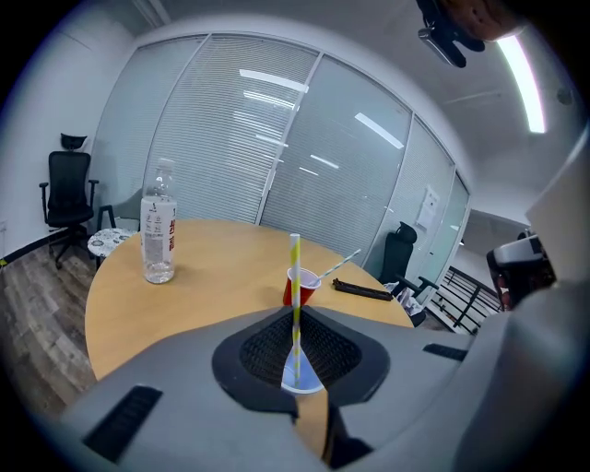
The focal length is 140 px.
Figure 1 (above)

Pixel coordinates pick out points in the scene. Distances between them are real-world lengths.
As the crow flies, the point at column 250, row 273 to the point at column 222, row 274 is 8 cm.
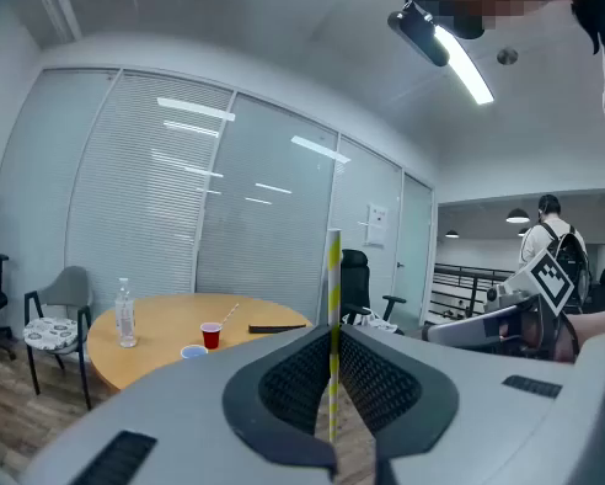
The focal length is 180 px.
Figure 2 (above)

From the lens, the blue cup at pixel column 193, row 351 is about 48 cm away.
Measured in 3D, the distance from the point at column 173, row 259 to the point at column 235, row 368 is 152 cm.
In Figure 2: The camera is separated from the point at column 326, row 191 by 175 cm.
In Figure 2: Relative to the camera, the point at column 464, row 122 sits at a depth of 198 cm.
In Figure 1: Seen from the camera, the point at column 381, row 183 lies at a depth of 111 cm.
